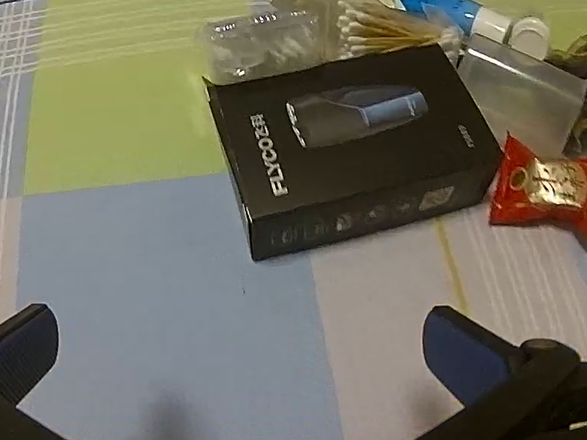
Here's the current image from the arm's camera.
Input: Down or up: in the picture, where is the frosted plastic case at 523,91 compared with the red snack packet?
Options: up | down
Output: up
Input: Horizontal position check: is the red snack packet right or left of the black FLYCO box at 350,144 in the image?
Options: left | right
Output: right
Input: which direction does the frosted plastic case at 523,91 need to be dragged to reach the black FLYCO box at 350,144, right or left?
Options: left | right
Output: left
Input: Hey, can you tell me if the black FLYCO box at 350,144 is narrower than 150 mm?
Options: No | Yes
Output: Yes
